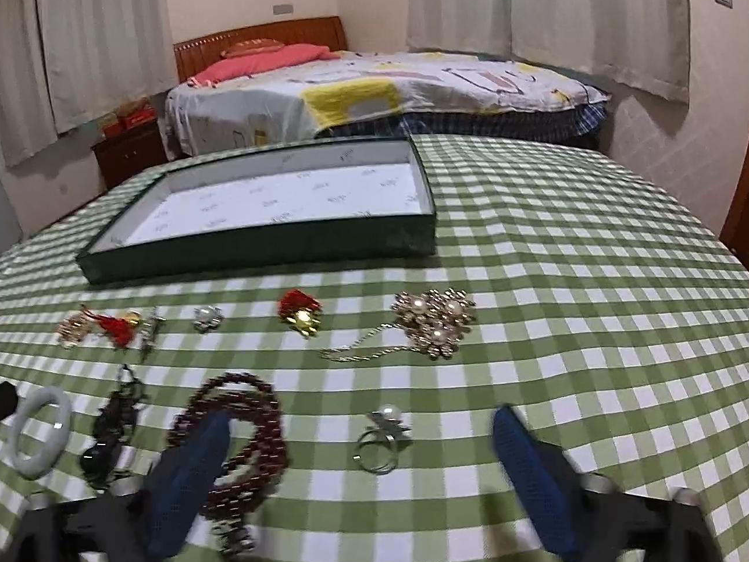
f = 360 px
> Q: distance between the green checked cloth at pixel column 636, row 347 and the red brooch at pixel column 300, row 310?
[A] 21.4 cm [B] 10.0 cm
[A] 21.4 cm
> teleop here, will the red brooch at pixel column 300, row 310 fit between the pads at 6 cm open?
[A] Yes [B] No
[A] Yes
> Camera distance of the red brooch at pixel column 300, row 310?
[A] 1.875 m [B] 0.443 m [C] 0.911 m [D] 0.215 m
[D] 0.215 m
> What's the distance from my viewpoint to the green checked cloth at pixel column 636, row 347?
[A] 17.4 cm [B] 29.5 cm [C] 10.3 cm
[A] 17.4 cm
